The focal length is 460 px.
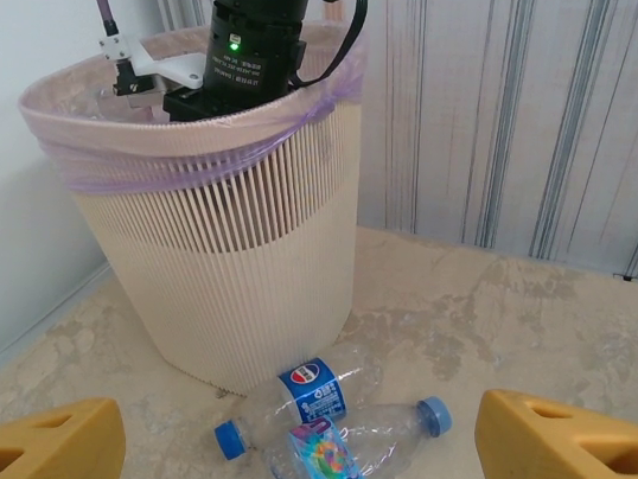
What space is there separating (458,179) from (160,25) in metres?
0.53

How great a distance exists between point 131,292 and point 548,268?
0.49 metres

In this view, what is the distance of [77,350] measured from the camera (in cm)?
53.2

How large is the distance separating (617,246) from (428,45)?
1.157 feet

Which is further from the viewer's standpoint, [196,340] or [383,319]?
[383,319]

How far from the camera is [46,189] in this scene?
0.63 m

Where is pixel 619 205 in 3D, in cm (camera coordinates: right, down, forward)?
(36.8, -4.1, 58.5)

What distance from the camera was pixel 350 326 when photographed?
53.4 cm

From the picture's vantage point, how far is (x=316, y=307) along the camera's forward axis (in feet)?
1.43

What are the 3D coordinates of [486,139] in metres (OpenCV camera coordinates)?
(0.216, -0.129, 0.611)

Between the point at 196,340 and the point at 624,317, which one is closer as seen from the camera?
the point at 196,340

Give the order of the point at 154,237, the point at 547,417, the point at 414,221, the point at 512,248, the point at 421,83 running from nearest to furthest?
1. the point at 547,417
2. the point at 154,237
3. the point at 421,83
4. the point at 512,248
5. the point at 414,221

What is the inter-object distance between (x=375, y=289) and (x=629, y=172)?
326 millimetres

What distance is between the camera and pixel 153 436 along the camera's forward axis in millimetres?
434

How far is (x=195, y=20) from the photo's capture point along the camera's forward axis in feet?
2.27

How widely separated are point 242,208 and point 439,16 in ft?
1.27

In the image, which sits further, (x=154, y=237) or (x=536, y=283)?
(x=536, y=283)

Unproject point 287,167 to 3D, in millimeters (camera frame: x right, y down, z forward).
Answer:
(-22, -50, 321)

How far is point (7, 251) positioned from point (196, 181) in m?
0.46

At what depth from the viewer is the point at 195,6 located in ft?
2.23

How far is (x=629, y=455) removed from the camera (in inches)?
2.87

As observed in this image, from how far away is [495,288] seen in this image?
56.6cm

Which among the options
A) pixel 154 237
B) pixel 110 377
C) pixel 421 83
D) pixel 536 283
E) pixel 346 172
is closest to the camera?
pixel 154 237
